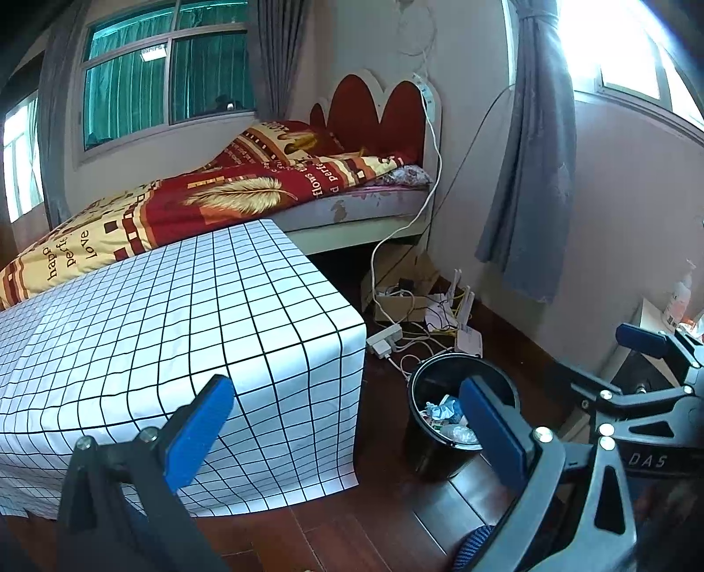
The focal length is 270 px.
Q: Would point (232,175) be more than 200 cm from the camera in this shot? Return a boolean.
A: False
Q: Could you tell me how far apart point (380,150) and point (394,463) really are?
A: 127.2 cm.
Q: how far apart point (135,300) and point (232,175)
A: 75.8 cm.
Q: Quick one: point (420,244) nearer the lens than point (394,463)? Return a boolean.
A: False
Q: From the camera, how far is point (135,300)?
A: 39.2 cm.
